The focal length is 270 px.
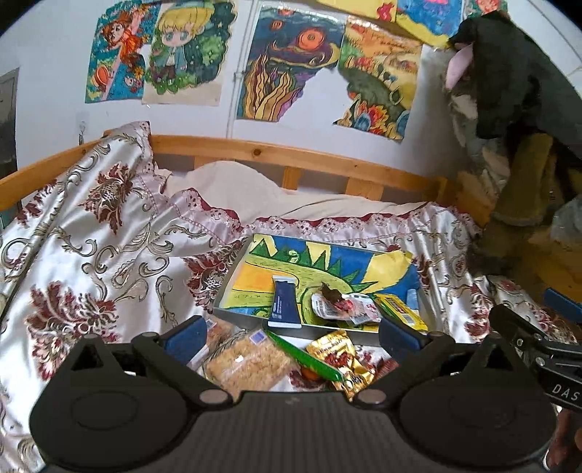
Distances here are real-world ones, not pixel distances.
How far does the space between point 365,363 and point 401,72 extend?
2.655 feet

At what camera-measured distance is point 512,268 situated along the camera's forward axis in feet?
1.55

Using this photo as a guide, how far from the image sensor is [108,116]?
643 mm

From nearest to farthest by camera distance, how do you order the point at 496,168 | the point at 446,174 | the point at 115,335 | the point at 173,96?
1. the point at 115,335
2. the point at 496,168
3. the point at 173,96
4. the point at 446,174

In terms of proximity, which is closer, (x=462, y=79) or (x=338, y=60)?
(x=462, y=79)

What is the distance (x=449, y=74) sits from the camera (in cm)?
47.4

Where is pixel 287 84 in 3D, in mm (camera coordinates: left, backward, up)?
(15, -668, 485)

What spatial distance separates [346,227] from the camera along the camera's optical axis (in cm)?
67.0

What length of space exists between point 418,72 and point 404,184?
0.38 m

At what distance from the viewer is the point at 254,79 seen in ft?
2.14

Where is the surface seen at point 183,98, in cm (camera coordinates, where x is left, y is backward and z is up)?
(32.5, -65.6, 45.7)

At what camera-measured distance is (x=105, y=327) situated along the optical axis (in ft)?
0.98

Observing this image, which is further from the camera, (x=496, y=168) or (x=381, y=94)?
(x=381, y=94)

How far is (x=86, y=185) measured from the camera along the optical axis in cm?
39.5

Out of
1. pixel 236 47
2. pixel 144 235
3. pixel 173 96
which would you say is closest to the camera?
pixel 144 235

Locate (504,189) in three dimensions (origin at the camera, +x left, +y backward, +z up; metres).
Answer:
(-0.443, -0.424, 0.132)

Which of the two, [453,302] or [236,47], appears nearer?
[453,302]

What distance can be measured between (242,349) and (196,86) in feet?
2.37

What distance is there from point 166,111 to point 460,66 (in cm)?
82.9

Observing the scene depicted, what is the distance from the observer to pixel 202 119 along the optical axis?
698 mm

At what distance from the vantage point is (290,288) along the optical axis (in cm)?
46.0

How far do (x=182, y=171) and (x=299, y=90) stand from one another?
1.351 ft

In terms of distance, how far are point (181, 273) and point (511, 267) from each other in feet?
2.26
